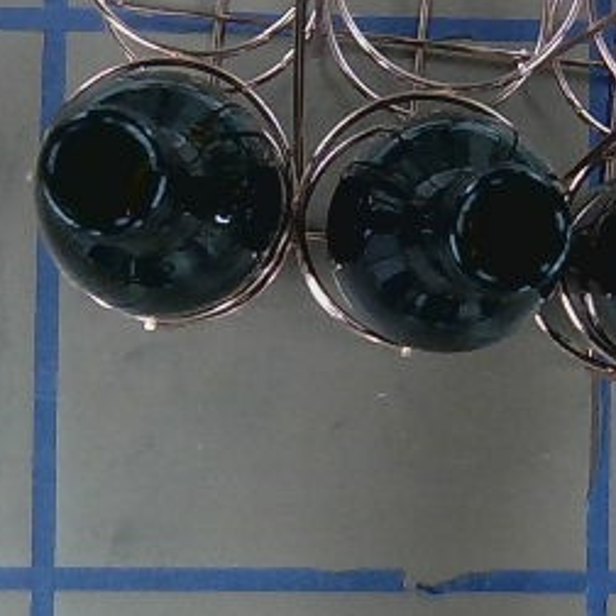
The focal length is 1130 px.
Before I pick it up, is the near-black wine bottle at column 165, row 204 wider than 16 cm? Return a boolean. -> false
